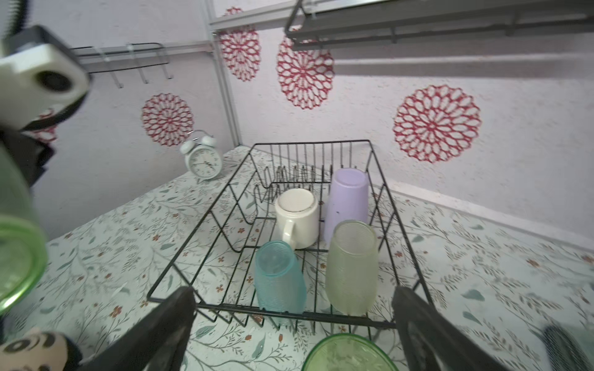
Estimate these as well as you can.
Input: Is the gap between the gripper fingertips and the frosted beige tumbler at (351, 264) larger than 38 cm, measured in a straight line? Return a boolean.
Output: false
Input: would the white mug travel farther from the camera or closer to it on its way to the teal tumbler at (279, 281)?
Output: closer
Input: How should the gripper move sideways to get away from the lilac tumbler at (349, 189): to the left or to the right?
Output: left
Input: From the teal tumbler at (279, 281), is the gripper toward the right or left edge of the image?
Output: right
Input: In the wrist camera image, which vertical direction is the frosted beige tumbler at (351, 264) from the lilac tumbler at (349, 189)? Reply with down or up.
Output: down
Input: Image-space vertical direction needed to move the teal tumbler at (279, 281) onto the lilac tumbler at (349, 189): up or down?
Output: up
